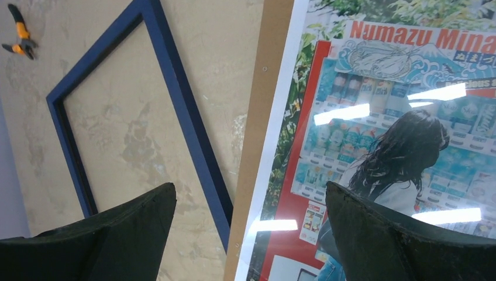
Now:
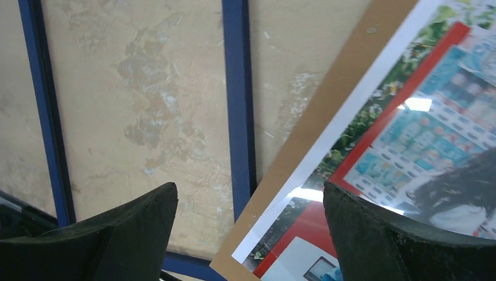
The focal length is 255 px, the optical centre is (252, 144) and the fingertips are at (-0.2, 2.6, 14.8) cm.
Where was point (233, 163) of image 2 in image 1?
[209, 203]
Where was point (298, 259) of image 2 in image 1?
[284, 275]
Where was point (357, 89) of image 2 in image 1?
[271, 114]
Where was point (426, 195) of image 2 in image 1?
[360, 185]
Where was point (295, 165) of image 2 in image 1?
[252, 192]
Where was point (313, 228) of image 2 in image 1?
[286, 244]
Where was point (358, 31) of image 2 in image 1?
[257, 72]
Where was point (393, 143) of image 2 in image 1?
[315, 148]
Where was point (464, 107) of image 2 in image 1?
[354, 100]
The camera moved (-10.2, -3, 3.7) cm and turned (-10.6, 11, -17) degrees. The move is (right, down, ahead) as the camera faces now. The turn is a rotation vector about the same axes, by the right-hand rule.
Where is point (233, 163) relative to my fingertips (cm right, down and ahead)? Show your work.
Same point in image 1: (209, 203)
Lens distortion: small
Without the rotation = (209, 203) rotated by (10.6, -11, 17) degrees = (149, 134)
Shift in x = 149 − 233 = -84 px
Pixels from centre = 149 − 252 = -103 px
Depth = (focal length × move right − pixels from centre × move ahead) ÷ shift = (255 × (-10.2) − (-103) × 3.7) ÷ (-84) = (-2601 − (-381.1)) ÷ (-84) = -2219.9 ÷ (-84) = 26.4 cm
Right of the camera = (x − centre x) × depth ÷ focal length = (233 − 252) × 26.4 ÷ 255 = -2.0 cm
Down from the camera = (y − centre y) × depth ÷ focal length = (163 − 144) × 26.4 ÷ 255 = 2.0 cm
From the fingertips = (right, down, depth) − fingertips = (-2.0, 2.0, 26.4) − (-0.2, 2.6, 14.8) = (-1.8, -0.6, 11.6) cm
Is that point where the fingertips would close? no
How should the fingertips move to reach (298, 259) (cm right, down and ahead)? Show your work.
Same point in image 1: (284, 275)
Lens distortion: small
Without the rotation = (284, 275) rotated by (10.6, -11, 17) degrees = (204, 218)
Shift in x = 204 − 298 = -94 px
Pixels from centre = 204 − 252 = -48 px
Depth = (focal length × move right − pixels from centre × move ahead) ÷ shift = (255 × (-10.2) − (-48) × 3.7) ÷ (-94) = (-2601 − (-177.6)) ÷ (-94) = -2423.4 ÷ (-94) = 25.8 cm
Right of the camera = (x − centre x) × depth ÷ focal length = (298 − 252) × 25.8 ÷ 255 = 4.7 cm
Down from the camera = (y − centre y) × depth ÷ focal length = (259 − 144) × 25.8 ÷ 255 = 11.6 cm
From the fingertips = (right, down, depth) − fingertips = (4.7, 11.6, 25.8) − (-0.2, 2.6, 14.8) = (4.9, 9.0, 11.0) cm
Is that point where the fingertips would close? no
